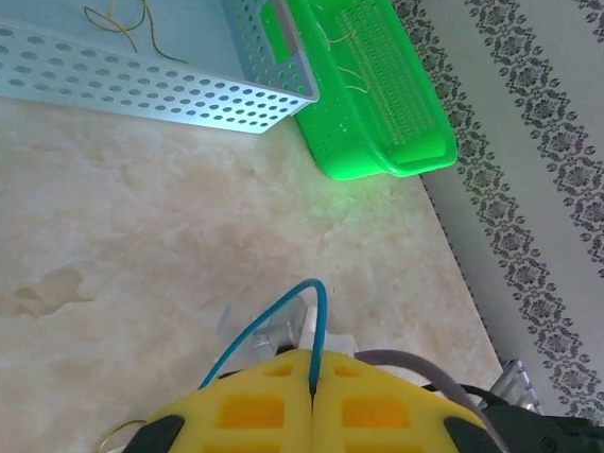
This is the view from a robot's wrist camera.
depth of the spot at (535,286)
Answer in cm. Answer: 68.6 cm
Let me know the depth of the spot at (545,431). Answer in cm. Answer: 17.1 cm
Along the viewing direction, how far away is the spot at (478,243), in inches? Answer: 29.2 in
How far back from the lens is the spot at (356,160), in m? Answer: 0.466 m
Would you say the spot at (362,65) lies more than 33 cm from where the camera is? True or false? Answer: true
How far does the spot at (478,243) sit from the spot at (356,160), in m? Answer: 0.389 m
